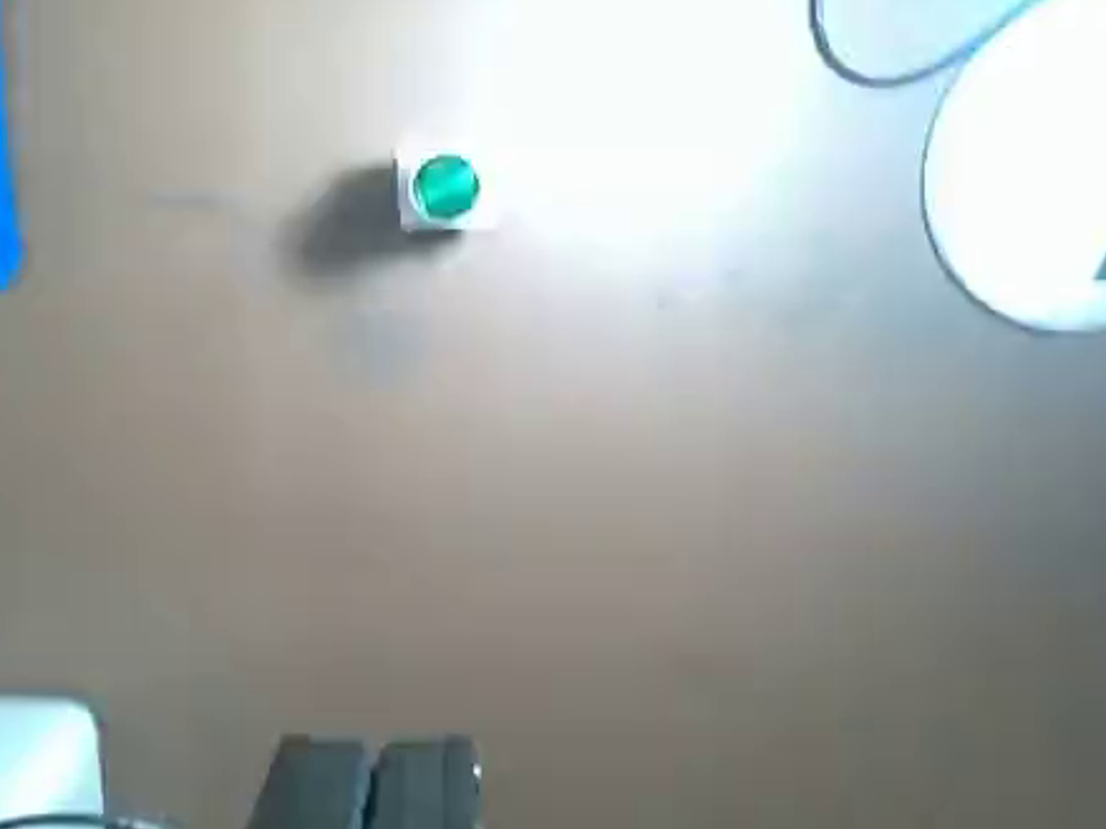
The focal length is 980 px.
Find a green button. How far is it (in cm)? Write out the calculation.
Location: (444, 182)
Endpoints: (423, 211), (469, 165)
Apparent size = sqrt((469 - 423)^2 + (211 - 165)^2) = 65 px
True size ≈ 2.2 cm
Depth = focal length * true size / apparent size = 980 * 2.2 / 65 = 33.2 cm
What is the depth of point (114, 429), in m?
0.44
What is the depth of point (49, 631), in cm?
47.0
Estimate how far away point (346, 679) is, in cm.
47.7
